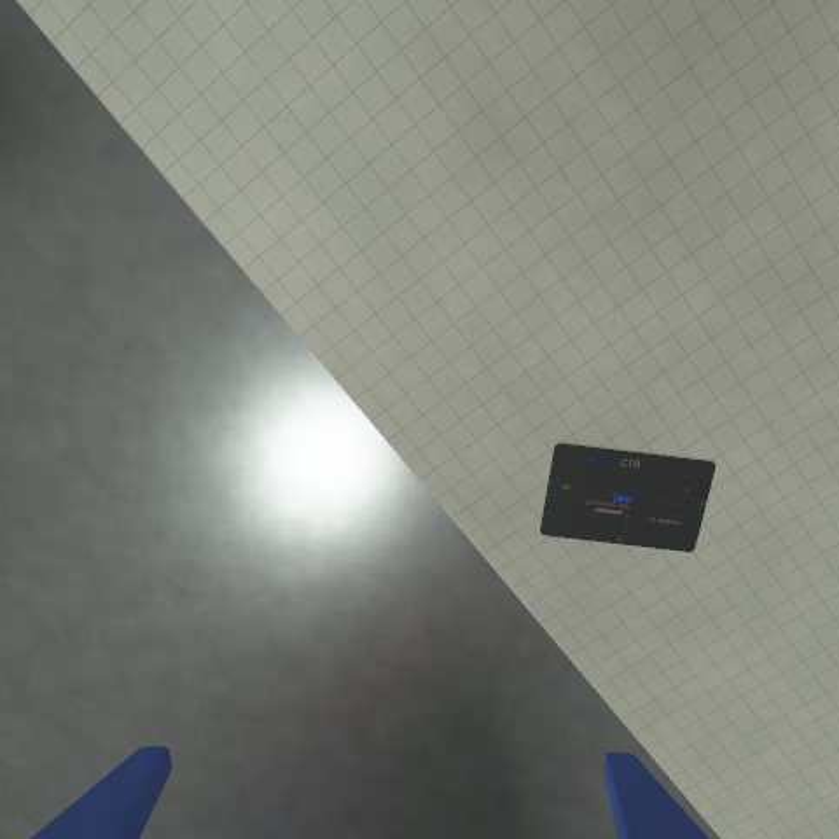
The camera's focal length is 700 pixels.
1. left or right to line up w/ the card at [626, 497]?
It's right for the card at [626, 497].
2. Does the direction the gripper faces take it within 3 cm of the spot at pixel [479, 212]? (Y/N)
N
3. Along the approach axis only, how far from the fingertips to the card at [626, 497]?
Roughly 26.5 cm.
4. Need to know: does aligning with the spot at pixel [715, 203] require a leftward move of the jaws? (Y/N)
N
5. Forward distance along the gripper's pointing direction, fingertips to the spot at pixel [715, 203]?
I'd say 26.9 cm.
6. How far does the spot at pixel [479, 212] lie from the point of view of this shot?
33.3 cm or so.
